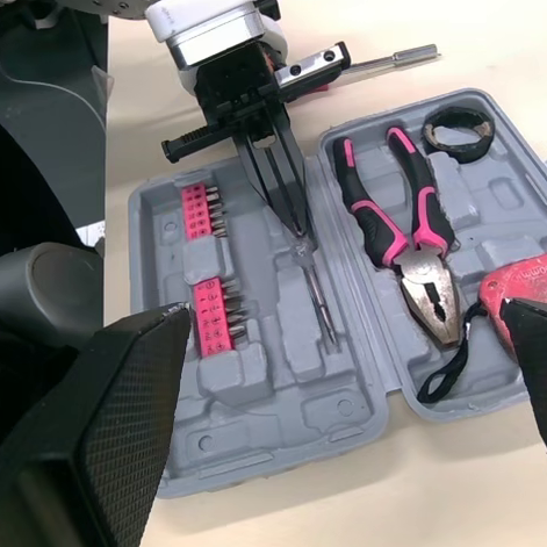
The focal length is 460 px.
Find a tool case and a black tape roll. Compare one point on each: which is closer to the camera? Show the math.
Tool case: at (279, 403), depth ≈ 22.1 cm
Black tape roll: at (454, 116), depth ≈ 29.7 cm
Depths: 22.1 < 29.7
Closer to the camera: tool case
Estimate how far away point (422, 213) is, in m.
0.26
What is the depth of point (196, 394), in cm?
23.0
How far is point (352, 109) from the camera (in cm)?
33.4
